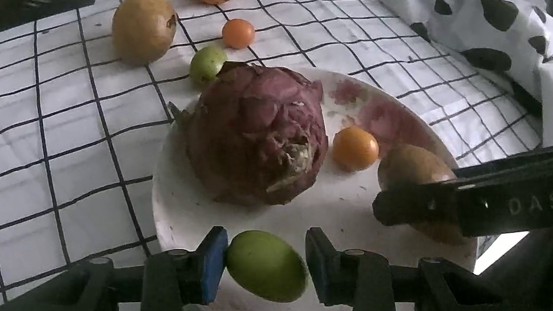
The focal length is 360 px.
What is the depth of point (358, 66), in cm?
32.5
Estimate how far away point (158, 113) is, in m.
0.248
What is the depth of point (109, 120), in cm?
23.6
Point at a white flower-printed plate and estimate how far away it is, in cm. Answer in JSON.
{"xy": [371, 103], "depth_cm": 26.2}
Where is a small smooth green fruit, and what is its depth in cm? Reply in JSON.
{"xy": [267, 265], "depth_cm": 12.2}
